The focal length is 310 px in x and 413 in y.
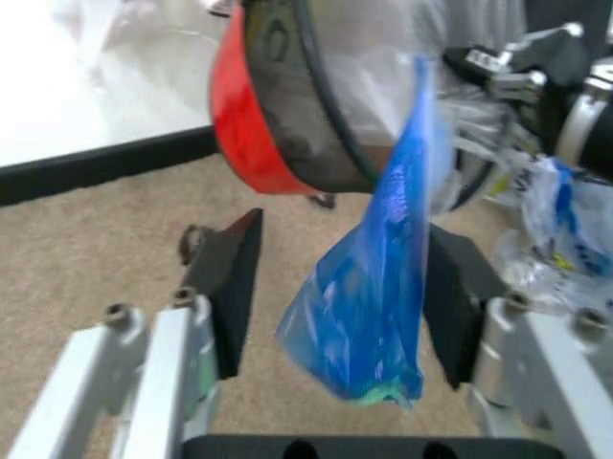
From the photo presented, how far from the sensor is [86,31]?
335mm

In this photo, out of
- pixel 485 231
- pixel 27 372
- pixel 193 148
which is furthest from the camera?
pixel 485 231

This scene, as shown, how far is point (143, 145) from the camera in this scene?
1.641 feet

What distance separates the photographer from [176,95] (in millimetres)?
485

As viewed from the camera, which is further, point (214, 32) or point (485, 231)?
point (485, 231)

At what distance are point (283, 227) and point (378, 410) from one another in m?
0.27

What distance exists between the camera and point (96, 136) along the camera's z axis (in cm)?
45.6

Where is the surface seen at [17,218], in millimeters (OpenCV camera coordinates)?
(-404, -14, 435)

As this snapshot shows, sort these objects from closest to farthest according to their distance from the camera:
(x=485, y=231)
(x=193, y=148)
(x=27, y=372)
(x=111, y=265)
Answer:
(x=27, y=372), (x=111, y=265), (x=193, y=148), (x=485, y=231)

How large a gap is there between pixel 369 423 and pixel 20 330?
450mm

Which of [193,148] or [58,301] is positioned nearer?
[58,301]

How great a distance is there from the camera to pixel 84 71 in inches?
15.74

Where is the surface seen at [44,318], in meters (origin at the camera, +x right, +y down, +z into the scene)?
(-0.325, 0.082, 0.386)

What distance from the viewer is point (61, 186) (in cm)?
46.6

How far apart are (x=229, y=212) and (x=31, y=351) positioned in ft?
0.95

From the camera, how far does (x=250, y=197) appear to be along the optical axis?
565 mm

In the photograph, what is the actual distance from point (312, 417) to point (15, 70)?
0.48 m

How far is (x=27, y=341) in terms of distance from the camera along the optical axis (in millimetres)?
371

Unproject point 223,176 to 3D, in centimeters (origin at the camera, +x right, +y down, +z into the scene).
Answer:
(-14.9, -7.6, 57.4)

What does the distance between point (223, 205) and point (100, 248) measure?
0.19m

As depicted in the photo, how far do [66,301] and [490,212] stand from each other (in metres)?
0.81

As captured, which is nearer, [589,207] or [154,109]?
[154,109]

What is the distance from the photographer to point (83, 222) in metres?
0.46
